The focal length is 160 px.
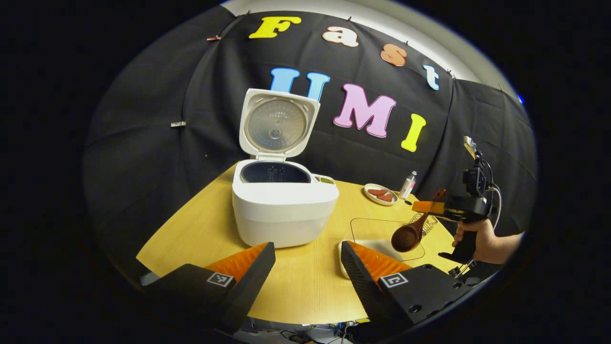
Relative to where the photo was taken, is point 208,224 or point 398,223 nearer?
point 208,224

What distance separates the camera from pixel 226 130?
0.784m

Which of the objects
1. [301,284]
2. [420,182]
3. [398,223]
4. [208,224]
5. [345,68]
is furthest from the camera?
[420,182]

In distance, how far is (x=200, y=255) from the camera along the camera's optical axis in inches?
9.63

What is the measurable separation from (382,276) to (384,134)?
927 mm

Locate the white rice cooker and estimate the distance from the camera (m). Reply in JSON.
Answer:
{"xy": [281, 210], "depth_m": 0.273}

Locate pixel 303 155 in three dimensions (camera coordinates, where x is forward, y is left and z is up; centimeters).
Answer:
(87.5, 1.2, 12.8)

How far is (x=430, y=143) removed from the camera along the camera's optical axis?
0.809 meters

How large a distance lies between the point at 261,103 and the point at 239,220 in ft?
1.213

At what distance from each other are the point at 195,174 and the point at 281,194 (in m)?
0.852

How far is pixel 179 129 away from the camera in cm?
63.0

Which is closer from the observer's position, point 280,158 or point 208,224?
point 208,224

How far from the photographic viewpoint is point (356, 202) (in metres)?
0.669

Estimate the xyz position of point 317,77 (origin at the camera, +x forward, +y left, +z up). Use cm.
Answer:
(67.6, -6.8, 61.0)

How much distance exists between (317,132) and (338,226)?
1.901 feet

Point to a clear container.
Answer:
[367,224]

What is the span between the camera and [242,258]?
104 mm

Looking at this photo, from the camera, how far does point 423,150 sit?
2.745ft

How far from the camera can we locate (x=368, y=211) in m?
0.609
